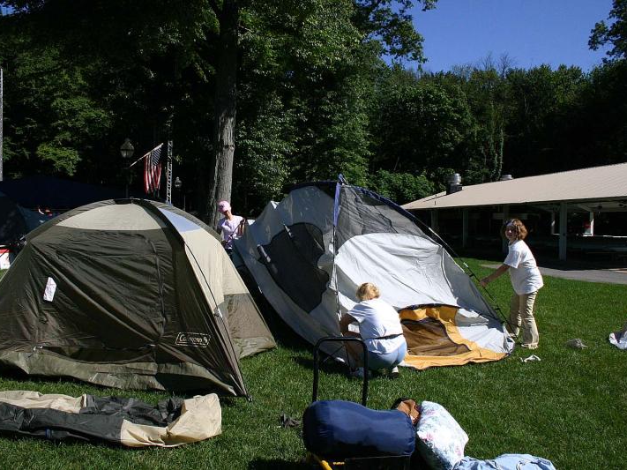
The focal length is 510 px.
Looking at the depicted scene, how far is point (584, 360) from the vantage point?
20.0 ft

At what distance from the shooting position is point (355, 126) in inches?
1011

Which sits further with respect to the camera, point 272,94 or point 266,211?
point 272,94

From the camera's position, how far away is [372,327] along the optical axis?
502 centimetres

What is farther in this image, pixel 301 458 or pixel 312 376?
pixel 312 376

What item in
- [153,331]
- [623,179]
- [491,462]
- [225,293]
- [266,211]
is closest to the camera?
[491,462]

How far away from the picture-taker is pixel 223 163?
35.9 ft

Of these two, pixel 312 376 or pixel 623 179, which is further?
pixel 623 179

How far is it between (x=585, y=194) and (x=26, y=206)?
17.6 meters

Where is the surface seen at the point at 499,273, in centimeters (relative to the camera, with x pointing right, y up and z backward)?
(241, -50, -657)

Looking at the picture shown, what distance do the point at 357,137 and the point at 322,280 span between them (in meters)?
20.1

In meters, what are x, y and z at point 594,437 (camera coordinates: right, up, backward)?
(2.26, -1.63, -4.07)

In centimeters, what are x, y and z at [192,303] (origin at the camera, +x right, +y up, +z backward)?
(-117, -67, -492)

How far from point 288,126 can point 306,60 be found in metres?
8.86

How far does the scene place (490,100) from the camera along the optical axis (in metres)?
40.2

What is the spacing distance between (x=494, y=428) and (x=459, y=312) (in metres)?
2.70

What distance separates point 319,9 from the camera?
1196 centimetres

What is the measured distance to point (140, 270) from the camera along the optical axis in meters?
5.10

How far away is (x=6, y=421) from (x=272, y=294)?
385cm

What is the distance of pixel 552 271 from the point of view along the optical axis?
49.3 ft

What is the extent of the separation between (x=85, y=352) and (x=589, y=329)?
22.9ft

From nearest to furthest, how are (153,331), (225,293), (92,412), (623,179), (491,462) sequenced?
(491,462) < (92,412) < (153,331) < (225,293) < (623,179)

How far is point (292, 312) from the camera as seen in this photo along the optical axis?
671 centimetres
